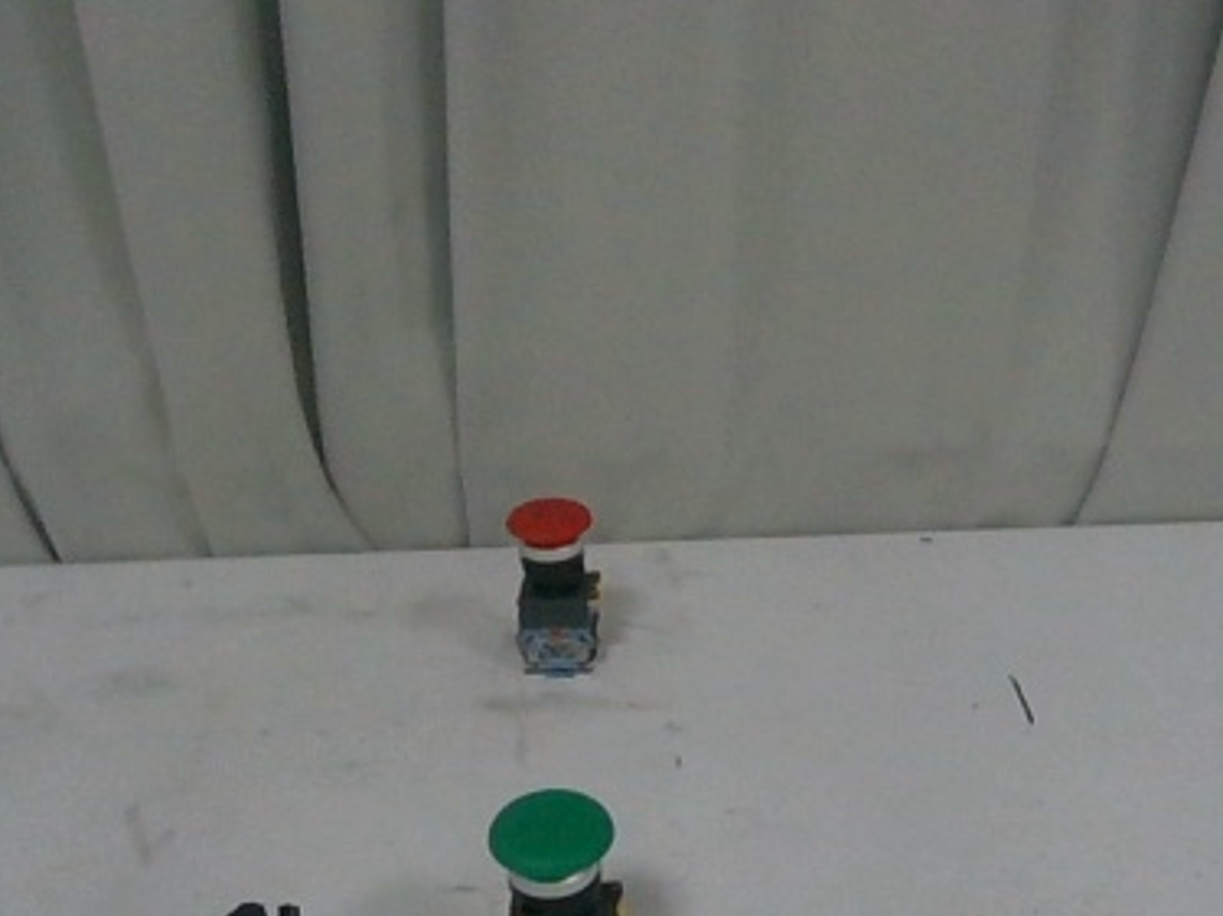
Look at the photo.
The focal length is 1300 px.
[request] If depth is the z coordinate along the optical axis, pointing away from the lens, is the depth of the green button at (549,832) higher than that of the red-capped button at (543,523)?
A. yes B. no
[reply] B
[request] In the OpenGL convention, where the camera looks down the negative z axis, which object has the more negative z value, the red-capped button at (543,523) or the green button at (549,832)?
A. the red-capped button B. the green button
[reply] A
